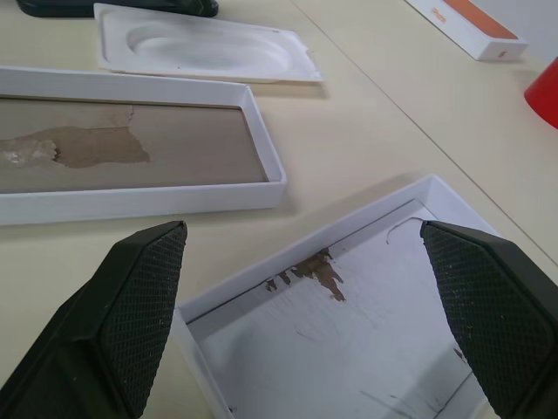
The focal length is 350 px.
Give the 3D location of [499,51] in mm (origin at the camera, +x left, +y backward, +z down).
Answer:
(-320, -484, -225)

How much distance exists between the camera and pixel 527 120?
42.0 cm

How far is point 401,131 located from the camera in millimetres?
317

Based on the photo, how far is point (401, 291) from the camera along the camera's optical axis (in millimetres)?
201

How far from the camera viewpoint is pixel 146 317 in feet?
0.233

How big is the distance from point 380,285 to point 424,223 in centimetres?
10.6

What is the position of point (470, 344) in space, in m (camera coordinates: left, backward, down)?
(-0.045, -0.078, 0.031)

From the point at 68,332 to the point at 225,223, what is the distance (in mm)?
145

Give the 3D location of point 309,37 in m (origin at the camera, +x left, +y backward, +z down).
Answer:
(-0.040, -0.390, -0.195)

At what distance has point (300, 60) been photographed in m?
0.339

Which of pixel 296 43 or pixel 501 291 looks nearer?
pixel 501 291

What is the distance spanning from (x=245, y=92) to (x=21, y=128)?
0.146 meters

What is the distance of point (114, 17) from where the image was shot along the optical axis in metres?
0.280

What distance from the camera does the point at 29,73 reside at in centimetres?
20.2

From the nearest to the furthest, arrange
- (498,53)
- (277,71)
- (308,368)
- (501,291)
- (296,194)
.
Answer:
(501,291) → (308,368) → (296,194) → (277,71) → (498,53)

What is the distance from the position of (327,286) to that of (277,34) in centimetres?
28.1

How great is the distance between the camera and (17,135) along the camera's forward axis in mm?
197

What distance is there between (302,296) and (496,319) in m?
0.119

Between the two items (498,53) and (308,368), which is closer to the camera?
(308,368)

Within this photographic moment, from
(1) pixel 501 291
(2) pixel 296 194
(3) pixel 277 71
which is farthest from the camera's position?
(3) pixel 277 71

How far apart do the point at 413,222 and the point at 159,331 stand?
20.4 centimetres

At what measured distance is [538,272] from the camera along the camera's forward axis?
6.7 cm

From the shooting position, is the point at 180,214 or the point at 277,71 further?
the point at 277,71
